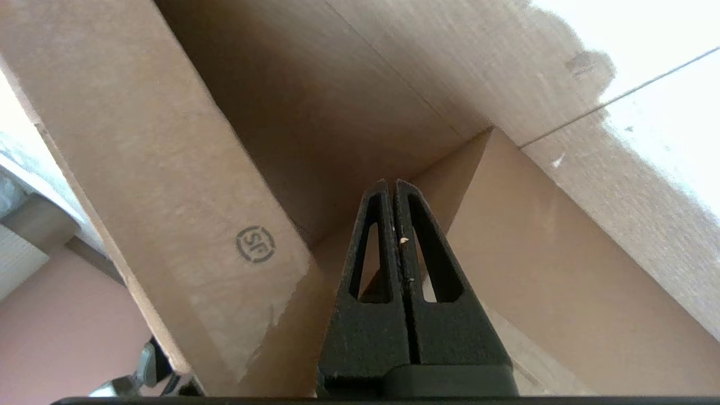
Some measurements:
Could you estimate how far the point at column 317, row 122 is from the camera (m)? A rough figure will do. 0.22 metres
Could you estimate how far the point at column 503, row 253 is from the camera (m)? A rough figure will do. 0.13 metres
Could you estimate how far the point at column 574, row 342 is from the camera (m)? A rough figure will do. 0.13 metres
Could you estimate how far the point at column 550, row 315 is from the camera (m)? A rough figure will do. 0.13 metres
